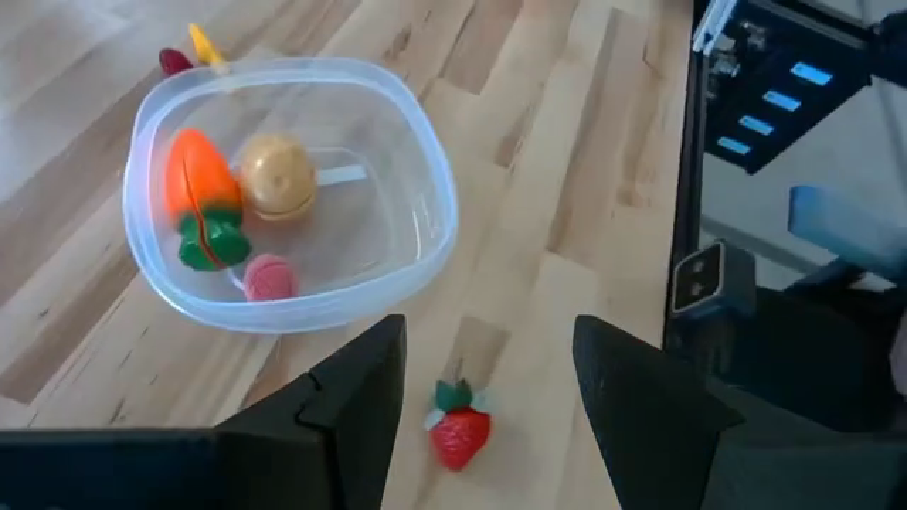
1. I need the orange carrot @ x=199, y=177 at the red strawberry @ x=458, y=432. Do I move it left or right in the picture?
Right.
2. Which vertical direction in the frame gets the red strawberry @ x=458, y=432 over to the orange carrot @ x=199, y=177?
Up.
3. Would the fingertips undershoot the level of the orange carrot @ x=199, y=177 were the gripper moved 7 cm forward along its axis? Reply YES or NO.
YES.
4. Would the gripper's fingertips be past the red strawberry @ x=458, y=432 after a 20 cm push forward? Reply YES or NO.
YES.
